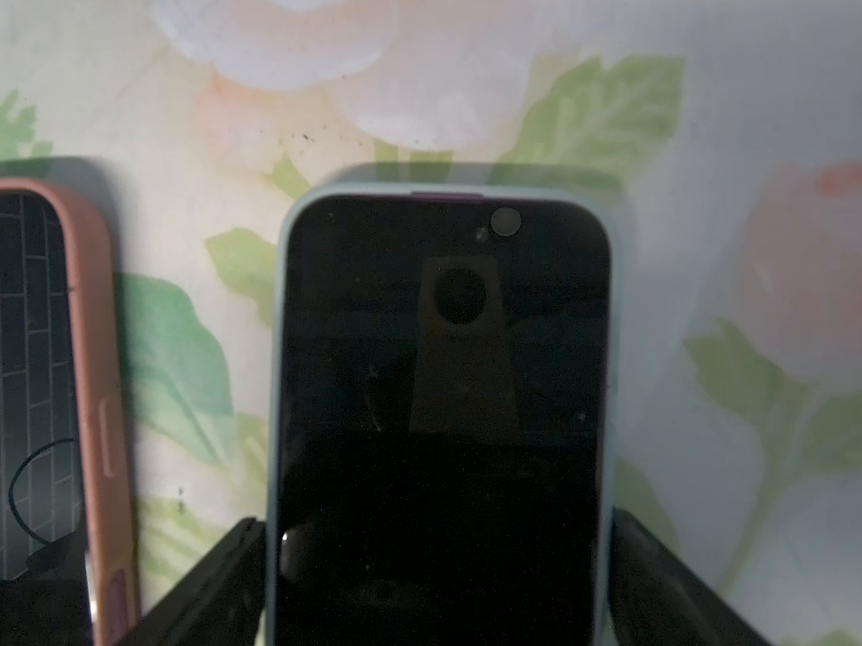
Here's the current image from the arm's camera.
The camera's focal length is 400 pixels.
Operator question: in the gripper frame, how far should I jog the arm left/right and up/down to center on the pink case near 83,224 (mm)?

81 millimetres left and 60 millimetres up.

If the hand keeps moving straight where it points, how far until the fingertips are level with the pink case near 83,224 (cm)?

2.9 centimetres.

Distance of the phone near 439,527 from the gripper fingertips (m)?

0.011 metres.

